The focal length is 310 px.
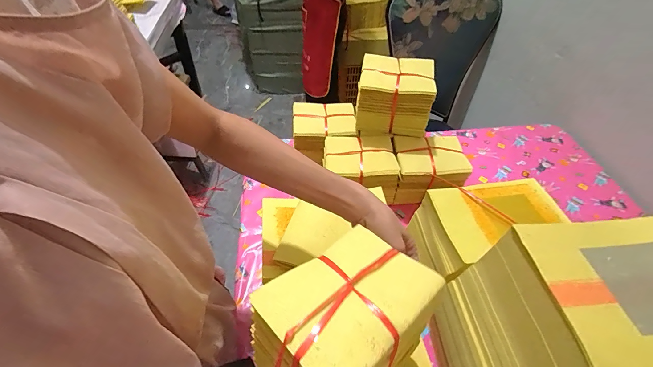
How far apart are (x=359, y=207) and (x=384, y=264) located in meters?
0.083

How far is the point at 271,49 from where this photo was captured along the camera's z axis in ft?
6.854

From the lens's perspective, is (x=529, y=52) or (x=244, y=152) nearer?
(x=244, y=152)

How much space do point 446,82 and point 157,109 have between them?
132.1cm

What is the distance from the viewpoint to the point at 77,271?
7.01 inches

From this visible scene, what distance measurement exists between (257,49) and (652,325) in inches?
90.79

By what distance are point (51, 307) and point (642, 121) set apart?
140.7 centimetres

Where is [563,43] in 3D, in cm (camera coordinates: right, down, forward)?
(75.7, -44.5, 98.2)

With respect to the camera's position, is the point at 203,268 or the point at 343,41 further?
the point at 343,41

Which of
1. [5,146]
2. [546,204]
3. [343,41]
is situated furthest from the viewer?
[343,41]

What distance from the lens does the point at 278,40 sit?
79.43 inches

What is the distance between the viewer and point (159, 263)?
9.38 inches

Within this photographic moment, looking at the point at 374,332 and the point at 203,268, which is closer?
the point at 374,332

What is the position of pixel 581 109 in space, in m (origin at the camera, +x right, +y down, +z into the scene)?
(0.894, -0.259, 1.081)

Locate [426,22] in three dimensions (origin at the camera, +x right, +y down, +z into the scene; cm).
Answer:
(39.5, -63.8, 122.3)

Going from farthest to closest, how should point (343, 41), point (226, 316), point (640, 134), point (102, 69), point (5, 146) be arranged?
point (343, 41) > point (640, 134) > point (226, 316) > point (102, 69) > point (5, 146)

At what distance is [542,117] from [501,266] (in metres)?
1.043

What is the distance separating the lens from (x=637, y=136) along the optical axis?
982mm

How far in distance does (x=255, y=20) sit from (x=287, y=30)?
0.249 meters

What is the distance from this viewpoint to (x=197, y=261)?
33.1 centimetres

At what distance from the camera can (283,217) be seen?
55.4 centimetres

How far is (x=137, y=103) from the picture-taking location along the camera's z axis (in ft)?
0.807

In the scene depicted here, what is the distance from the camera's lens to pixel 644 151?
978 mm
